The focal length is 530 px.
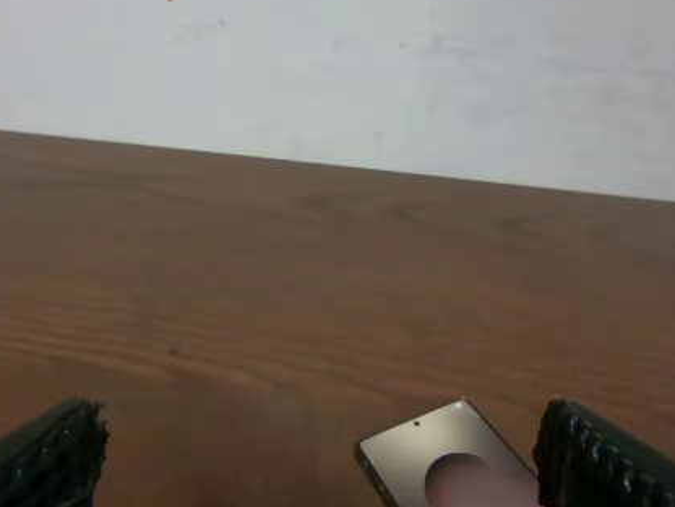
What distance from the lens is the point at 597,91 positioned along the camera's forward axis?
1.900ft

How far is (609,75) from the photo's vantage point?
1.867 ft

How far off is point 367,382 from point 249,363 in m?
0.077

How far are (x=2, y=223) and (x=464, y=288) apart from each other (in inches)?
15.76

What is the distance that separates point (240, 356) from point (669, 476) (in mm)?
298

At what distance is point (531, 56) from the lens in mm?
561

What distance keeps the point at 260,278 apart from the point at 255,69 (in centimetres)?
27.4

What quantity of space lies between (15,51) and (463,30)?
49.3 cm

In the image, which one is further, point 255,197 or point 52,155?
point 52,155

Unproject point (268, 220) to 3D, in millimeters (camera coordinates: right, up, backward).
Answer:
(-66, 32, -499)

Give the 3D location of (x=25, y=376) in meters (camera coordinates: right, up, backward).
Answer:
(-0.189, -0.074, -0.313)

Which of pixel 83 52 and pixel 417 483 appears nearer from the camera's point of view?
pixel 417 483

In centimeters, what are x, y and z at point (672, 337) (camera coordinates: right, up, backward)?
(25.6, -6.4, -40.8)

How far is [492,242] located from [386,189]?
0.442 feet

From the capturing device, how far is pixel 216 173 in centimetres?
57.6

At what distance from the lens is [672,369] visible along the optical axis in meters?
0.377

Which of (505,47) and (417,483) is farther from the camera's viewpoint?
(505,47)

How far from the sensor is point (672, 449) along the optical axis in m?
0.317

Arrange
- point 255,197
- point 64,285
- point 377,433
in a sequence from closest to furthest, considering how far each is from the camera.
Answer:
point 377,433
point 64,285
point 255,197

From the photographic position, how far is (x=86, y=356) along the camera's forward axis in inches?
13.06

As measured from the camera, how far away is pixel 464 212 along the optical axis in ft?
1.813

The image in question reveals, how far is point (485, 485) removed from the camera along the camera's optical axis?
27.4 cm

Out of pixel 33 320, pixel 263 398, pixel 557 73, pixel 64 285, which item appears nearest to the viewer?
pixel 263 398
